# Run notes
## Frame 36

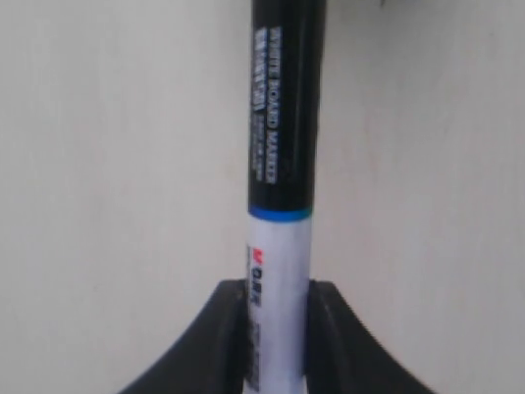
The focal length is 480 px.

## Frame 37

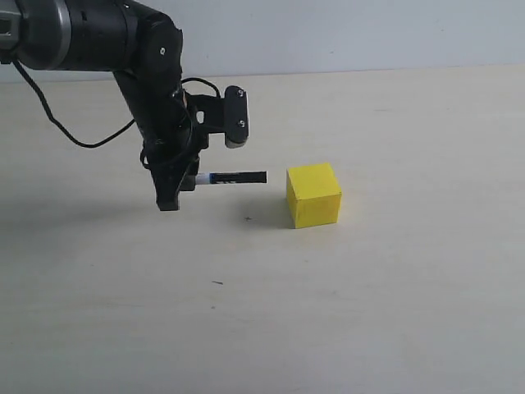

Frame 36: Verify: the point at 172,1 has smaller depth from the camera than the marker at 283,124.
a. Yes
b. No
b
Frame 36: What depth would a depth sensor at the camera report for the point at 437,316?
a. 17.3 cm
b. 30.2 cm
a
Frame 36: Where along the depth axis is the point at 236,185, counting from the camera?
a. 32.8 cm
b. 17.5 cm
b
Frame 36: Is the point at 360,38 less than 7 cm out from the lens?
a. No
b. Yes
a
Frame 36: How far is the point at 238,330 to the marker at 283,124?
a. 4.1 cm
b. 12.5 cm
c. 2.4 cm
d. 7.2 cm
a
